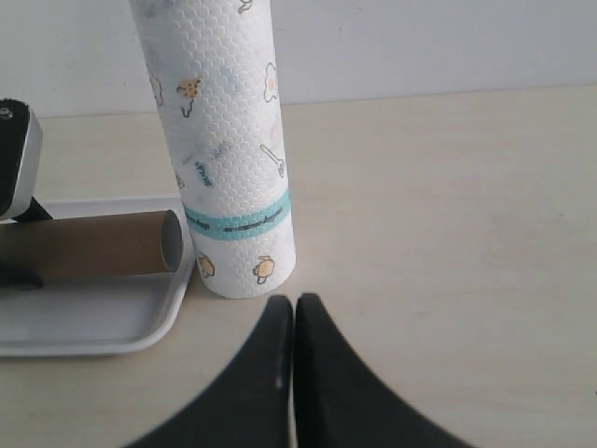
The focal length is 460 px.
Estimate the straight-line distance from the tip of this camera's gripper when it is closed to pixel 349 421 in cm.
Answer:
5.6

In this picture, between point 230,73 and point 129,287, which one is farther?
point 129,287

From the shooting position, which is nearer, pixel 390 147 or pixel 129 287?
pixel 129 287

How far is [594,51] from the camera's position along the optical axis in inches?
23.94

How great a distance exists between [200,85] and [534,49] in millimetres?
523

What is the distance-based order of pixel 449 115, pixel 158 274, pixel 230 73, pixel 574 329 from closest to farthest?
1. pixel 230 73
2. pixel 574 329
3. pixel 158 274
4. pixel 449 115

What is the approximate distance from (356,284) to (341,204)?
0.365 ft

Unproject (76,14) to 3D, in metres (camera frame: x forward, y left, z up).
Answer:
(0.624, 0.297, 0.257)

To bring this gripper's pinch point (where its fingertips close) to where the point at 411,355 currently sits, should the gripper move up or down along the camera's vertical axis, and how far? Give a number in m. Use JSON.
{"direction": "down", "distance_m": 0.067}

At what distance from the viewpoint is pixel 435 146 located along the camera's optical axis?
53.5 centimetres

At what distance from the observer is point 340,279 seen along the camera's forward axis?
14.59 inches

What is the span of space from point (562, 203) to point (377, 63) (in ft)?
1.040

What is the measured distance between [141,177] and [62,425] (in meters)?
0.303

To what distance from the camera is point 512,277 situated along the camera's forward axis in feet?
1.159

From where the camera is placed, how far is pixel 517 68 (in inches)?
24.72

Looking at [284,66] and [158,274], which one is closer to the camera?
[158,274]

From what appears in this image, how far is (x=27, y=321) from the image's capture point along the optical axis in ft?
1.199

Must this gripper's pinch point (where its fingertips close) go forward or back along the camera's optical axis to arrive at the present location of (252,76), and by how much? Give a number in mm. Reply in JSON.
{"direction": "forward", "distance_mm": 156}

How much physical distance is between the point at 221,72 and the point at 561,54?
538mm

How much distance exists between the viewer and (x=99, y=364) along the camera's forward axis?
327 mm

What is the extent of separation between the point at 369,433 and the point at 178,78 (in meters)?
0.244

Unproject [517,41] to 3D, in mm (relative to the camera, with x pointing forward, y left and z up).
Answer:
(608, -288, 215)

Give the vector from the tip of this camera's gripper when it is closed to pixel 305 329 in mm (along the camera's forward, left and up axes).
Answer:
(-23, -2, 6)

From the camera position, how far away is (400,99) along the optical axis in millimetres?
657

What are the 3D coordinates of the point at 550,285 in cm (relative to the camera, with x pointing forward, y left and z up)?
(34.3, -18.8, -5.9)

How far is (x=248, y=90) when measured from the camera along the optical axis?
27.9 cm

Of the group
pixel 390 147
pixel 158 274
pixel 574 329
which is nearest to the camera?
pixel 574 329
